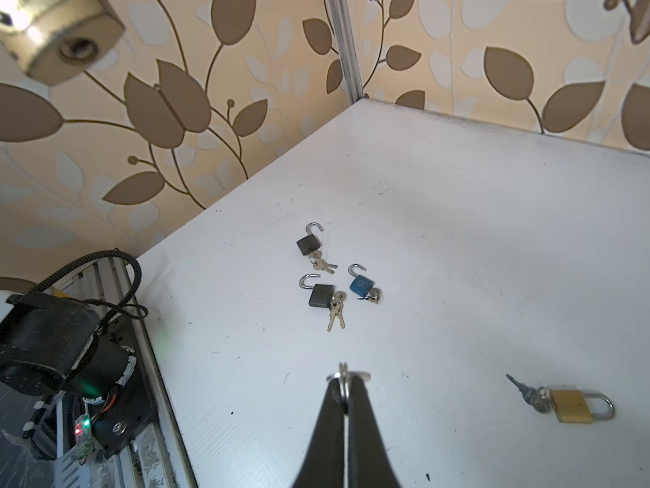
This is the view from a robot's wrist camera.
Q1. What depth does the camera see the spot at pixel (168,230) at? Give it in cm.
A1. 68.4

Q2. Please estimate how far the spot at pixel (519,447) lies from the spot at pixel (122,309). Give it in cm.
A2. 55.9

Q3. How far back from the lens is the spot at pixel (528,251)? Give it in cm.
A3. 34.4

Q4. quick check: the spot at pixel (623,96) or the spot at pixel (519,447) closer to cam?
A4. spot at pixel (519,447)

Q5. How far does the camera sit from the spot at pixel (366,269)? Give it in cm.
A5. 40.6

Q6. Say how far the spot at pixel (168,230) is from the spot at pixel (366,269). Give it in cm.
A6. 51.9

